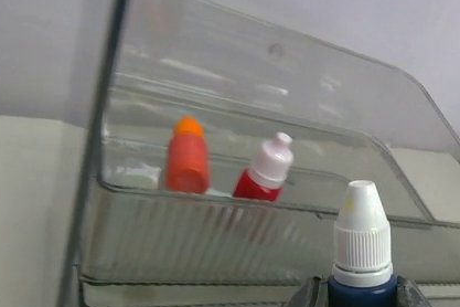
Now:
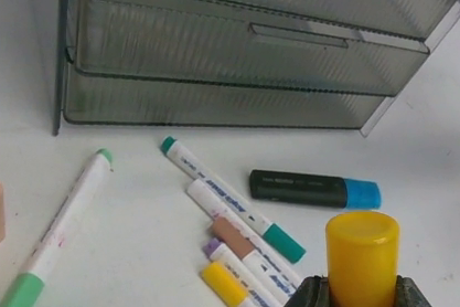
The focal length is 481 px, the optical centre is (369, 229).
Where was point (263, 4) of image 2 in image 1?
[292, 278]
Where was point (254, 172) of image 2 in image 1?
out of view
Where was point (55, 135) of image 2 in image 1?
out of view
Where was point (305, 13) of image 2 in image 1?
hidden
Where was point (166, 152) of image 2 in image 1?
out of view
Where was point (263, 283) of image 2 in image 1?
out of view
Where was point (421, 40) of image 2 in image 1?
out of view
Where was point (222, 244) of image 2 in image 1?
out of view
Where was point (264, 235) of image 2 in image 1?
out of view
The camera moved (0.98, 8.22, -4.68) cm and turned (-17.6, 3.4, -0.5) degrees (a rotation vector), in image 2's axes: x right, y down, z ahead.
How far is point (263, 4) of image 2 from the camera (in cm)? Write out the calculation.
Match in image 1: (292, 278)
Lens distortion: small
Corrected for the turn = (292, 278) rotated by (17.6, -3.4, 0.5) degrees = (261, 127)
Parallax in y = 127 - 4 = 123 px
Pixels from centre = 127 - 229 = -102 px
Depth = (focal length * move down - pixels from centre * move ahead) / parallax = (481 * 8.22 - (-102) * (-4.68)) / 123 = (3953.82 - 477.36) / 123 = 3476.46 / 123 = 28.3 cm
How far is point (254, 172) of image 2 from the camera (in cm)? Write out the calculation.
Match in image 1: out of view, so can't triangulate
Depth ≈ 34.0 cm
